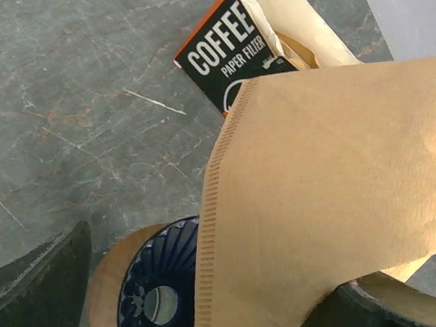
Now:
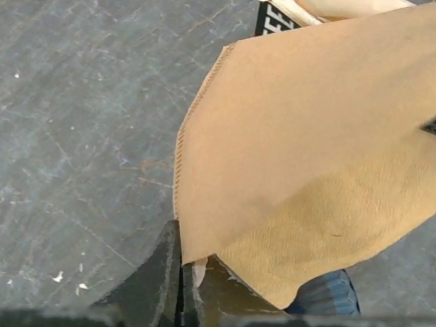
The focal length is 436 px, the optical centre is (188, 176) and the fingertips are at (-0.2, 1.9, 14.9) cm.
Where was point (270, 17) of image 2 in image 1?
[231, 13]
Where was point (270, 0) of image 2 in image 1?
out of view
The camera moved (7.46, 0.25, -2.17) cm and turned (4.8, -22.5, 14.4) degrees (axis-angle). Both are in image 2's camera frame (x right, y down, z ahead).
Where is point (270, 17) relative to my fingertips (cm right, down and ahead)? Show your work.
Match in image 1: (231, 13)
Lens distortion: small
With the camera's turn undone = (231, 13) rotated by (-4.8, 22.5, -14.4) degrees = (371, 10)
Disparity in x = 371 − 270 = 101 px
Pixels from centre = 371 − 188 = 183 px
Depth = (focal length × move right − pixels from centre × move ahead) ÷ disparity = (436 × 7.46 − 183 × (-2.17)) ÷ 101 = (3252.56 − (-397.11)) ÷ 101 = 3649.67 ÷ 101 = 36.1 cm
Right of the camera = (x − centre x) × depth ÷ focal length = (270 − 188) × 36.1 ÷ 436 = 6.8 cm
Down from the camera = (y − centre y) × depth ÷ focal length = (17 − 176) × 36.1 ÷ 436 = -13.2 cm
Offset = (right, down, depth) − fingertips = (6.8, -13.2, 36.1) − (-0.2, 1.9, 14.9) = (7.0, -15.1, 21.2) cm
Is that point where the fingertips would close? no
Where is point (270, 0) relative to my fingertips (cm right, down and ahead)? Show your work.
Match in image 1: out of view, so can't triangulate
Depth by eye ≈ 34.6 cm
Right of the camera = (x − centre x) × depth ÷ focal length = (270 − 188) × 34.6 ÷ 436 = 6.5 cm
Down from the camera = (y − centre y) × depth ÷ focal length = (0 − 176) × 34.6 ÷ 436 = -14.0 cm
Offset = (right, down, depth) − fingertips = (6.5, -14.0, 34.6) − (-0.2, 1.9, 14.9) = (6.7, -15.9, 19.7) cm
Is that point where the fingertips would close? no
